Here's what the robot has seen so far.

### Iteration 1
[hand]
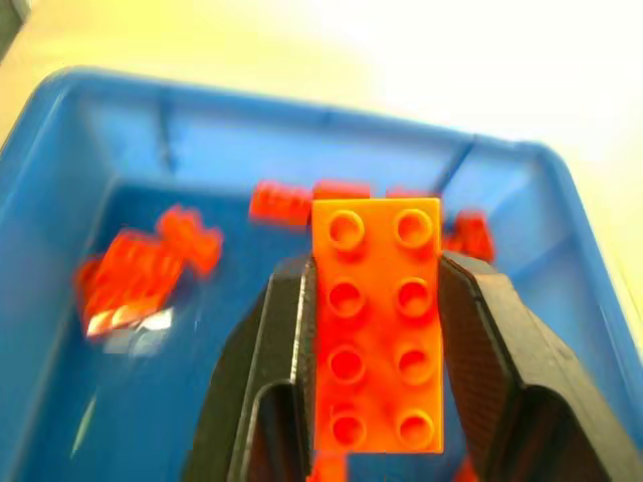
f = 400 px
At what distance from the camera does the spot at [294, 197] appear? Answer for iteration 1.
approximately 20.1 cm

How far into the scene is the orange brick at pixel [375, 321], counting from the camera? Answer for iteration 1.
approximately 9.2 cm


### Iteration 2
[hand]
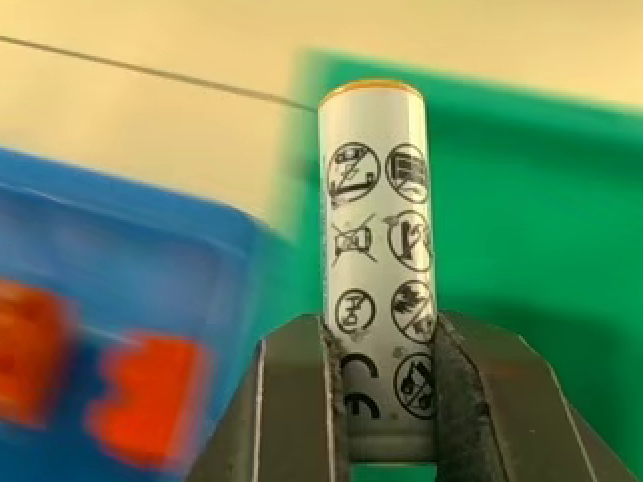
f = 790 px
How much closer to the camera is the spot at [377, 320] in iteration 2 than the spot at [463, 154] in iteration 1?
10.7 cm

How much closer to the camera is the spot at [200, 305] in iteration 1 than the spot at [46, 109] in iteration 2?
7.3 cm

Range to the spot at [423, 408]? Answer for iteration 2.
approximately 8.9 cm

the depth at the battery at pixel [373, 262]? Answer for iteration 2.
approximately 9.4 cm

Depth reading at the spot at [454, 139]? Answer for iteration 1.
approximately 19.1 cm

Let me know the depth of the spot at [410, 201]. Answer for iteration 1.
approximately 9.3 cm

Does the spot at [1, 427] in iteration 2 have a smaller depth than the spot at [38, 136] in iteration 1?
no

